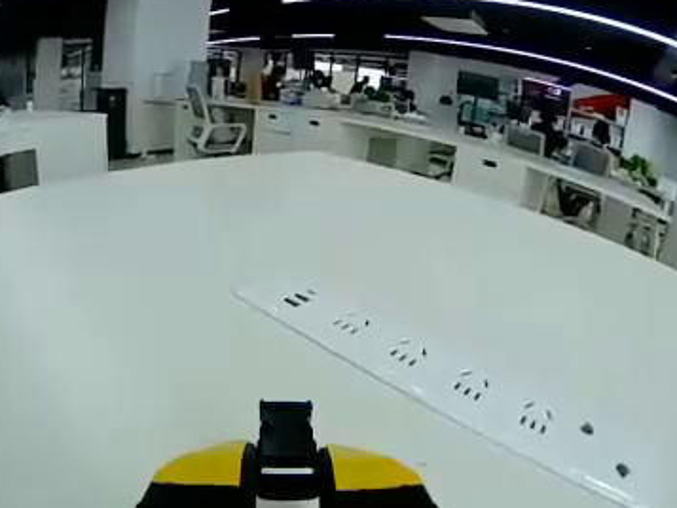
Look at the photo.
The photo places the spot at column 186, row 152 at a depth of 335.7 centimeters.
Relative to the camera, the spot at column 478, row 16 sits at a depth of 439.7 centimeters.
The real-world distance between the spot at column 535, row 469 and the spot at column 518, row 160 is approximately 202.6 centimeters.
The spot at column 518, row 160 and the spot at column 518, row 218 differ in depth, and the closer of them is the spot at column 518, row 218.
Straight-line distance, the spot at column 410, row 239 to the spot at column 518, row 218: 28.6 centimeters.
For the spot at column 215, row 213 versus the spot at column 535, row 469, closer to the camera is the spot at column 535, row 469.
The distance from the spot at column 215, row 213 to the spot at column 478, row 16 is 546.3 centimeters.
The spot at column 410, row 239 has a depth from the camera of 41.8 centimeters.
